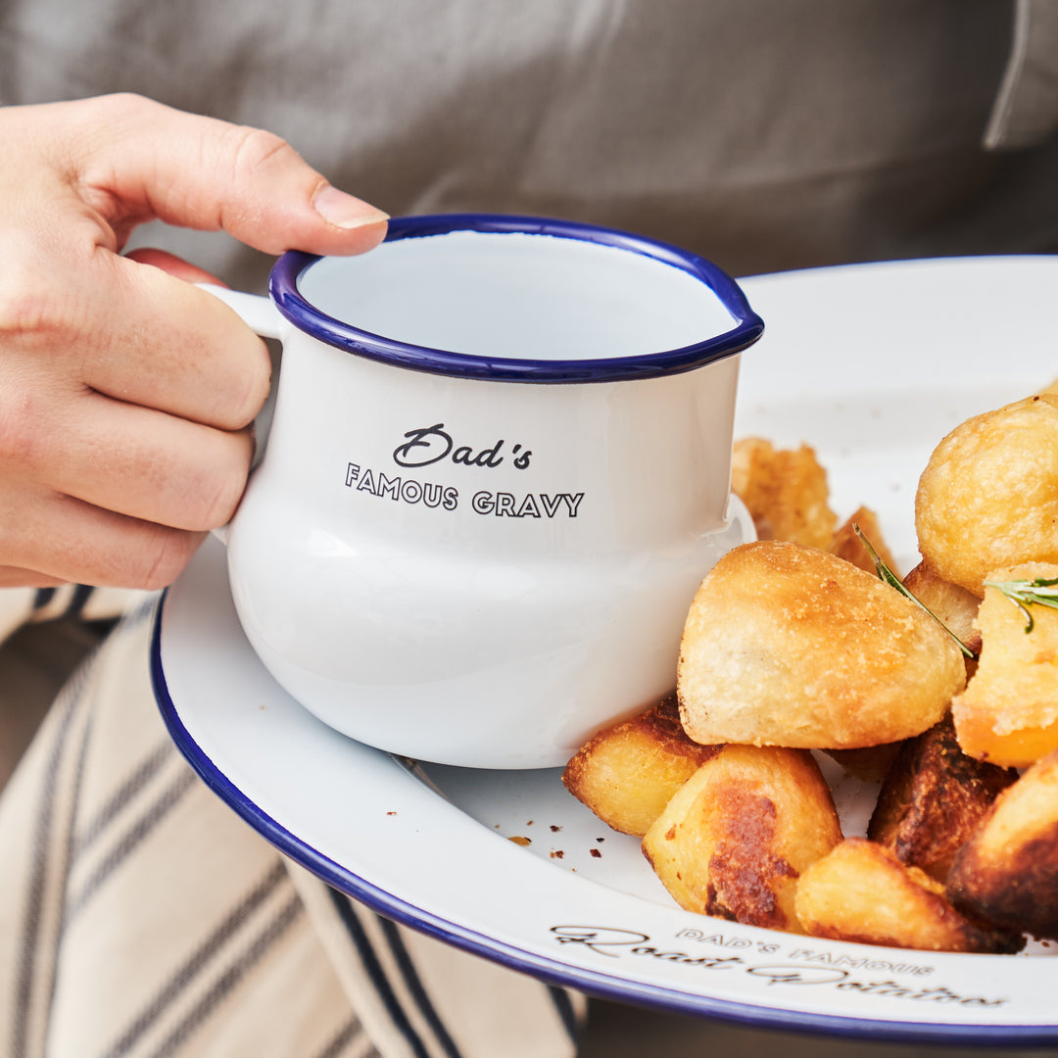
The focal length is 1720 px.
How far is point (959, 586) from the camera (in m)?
0.34
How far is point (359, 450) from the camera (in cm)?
33.3
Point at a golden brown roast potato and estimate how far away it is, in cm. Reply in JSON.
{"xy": [809, 655], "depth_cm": 31.4}
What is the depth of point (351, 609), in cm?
33.7
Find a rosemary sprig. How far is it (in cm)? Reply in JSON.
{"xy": [908, 594], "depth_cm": 34.2}
